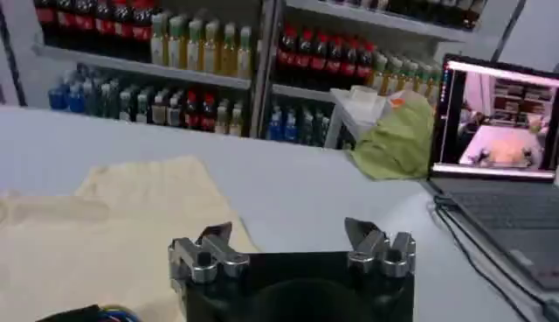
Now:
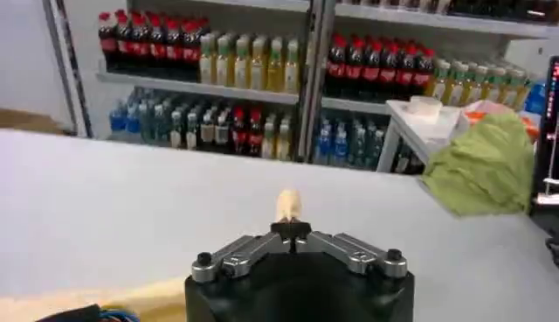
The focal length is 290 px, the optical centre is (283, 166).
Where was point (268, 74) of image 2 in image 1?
[221, 59]
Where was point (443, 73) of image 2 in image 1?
[381, 67]
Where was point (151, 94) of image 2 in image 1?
[97, 73]
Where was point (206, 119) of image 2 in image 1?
[157, 100]
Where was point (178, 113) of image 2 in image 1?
[127, 93]
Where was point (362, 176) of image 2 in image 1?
[299, 149]
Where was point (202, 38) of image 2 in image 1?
[153, 18]
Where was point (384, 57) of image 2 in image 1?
[331, 49]
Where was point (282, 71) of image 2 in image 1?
[235, 56]
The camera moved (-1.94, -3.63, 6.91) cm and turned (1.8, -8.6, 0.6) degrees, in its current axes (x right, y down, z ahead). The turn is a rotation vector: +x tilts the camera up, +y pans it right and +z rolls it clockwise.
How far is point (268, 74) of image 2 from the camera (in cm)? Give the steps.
In image 1: (221, 59)
Lens distortion: small
With the camera's turn undone = (221, 59) rotated by (-1.8, 8.6, -0.6) degrees = (265, 72)
Shift in x = 265 − 268 = -3 px, too small to triangulate
Depth ≈ 122.7 cm
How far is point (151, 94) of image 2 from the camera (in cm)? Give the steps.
In image 1: (97, 73)
Lens distortion: small
With the camera's turn undone = (97, 73) rotated by (-1.8, 8.6, -0.6) degrees = (154, 91)
Shift in x = 154 − 151 = 3 px, too small to triangulate
Depth ≈ 149.4 cm
